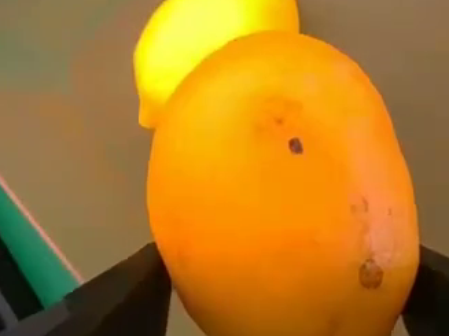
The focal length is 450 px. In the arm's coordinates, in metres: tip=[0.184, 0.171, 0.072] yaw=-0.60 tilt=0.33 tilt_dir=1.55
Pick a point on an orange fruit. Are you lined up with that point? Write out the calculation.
Orange fruit: at (282, 196)
Spot straight below the gripper: (282, 270)
Offset right in the picture ≈ 0.002 m
Offset up in the picture ≈ 0.020 m
Picture right, in the arm's axes = (cos(yaw), sin(yaw)) = (cos(-0.60), sin(-0.60)) = (0.825, -0.565)
Picture up, in the arm's axes = (-sin(yaw), cos(yaw)) = (0.565, 0.825)
Move = offset right × picture right + offset up × picture up = 0.002 × (0.825, -0.565) + 0.020 × (0.565, 0.825) = (0.013, 0.015) m
Target = tip + move = (0.184, 0.171) + (0.013, 0.015) = (0.197, 0.186) m
Distance to move = √(0.013² + 0.015²) = 0.01985 m
Lined up (within 0.02 m)? 0.01985 < 0.02, so yes
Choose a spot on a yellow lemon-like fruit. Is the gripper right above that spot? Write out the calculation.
Yellow lemon-like fruit: at (232, 2)
Spot straight below the gripper: (282, 270)
Offset right in the picture ≈ -0.019 m
Offset up in the picture ≈ 0.075 m
Picture right, in the arm's axes = (cos(yaw), sin(yaw)) = (cos(-0.60), sin(-0.60)) = (0.825, -0.565)
Picture up, in the arm's axes = (-sin(yaw), cos(yaw)) = (0.565, 0.825)
Move = offset right × picture right + offset up × picture up = -0.019 × (0.825, -0.565) + 0.075 × (0.565, 0.825) = (0.027, 0.073) m
Target = tip + move = (0.184, 0.171) + (0.027, 0.073) = (0.211, 0.244) m
Distance to move = √(0.027² + 0.073²) = 0.078 m
Lined up (within 0.02 m)? 0.078 ≥ 0.02, so no
